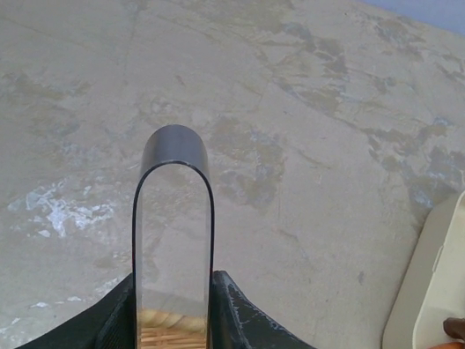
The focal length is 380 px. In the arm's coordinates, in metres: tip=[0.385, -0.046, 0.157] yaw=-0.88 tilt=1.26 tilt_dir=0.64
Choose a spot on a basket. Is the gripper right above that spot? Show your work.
Basket: at (173, 332)
Going straight down, the gripper lands at: (156, 325)
Offset right in the picture ≈ 0.009 m
Offset up in the picture ≈ -0.009 m
Picture right, in the arm's axes = (cos(yaw), sin(yaw)) = (cos(-0.88), sin(-0.88)) = (0.637, -0.771)
Picture up, in the arm's axes = (-sin(yaw), cos(yaw)) = (0.771, 0.637)
Move = offset right * picture right + offset up * picture up = 0.009 * (0.637, -0.771) + (-0.009) * (0.771, 0.637) = (-0.001, -0.013) m
New position = tip + move = (0.385, -0.046) + (-0.001, -0.013) = (0.384, -0.059) m
Length of the move = sqrt((-0.001)^2 + (-0.013)^2) = 0.013 m
Lined up (within 0.02 m)? 0.013 < 0.02, so yes
